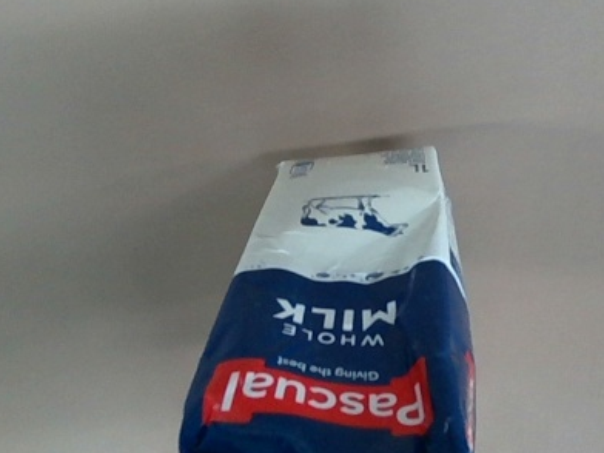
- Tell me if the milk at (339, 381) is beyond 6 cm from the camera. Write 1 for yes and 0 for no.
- 1
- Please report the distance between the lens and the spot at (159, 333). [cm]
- 39.9 cm
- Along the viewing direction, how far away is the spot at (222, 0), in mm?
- 303 mm
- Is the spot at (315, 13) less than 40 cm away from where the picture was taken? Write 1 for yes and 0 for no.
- 1
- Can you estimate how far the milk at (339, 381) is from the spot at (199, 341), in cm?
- 28.4 cm
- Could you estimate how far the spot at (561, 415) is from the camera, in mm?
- 404 mm
